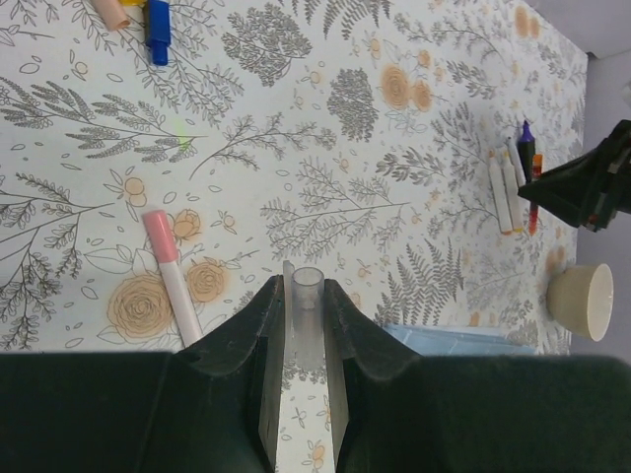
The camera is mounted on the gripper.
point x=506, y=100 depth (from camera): 49.3cm
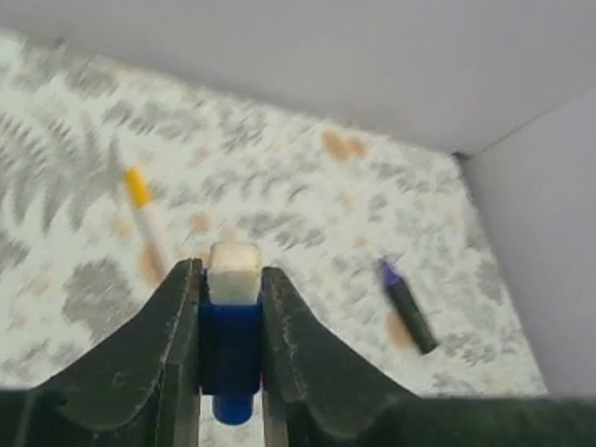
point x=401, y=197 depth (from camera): 74.6cm
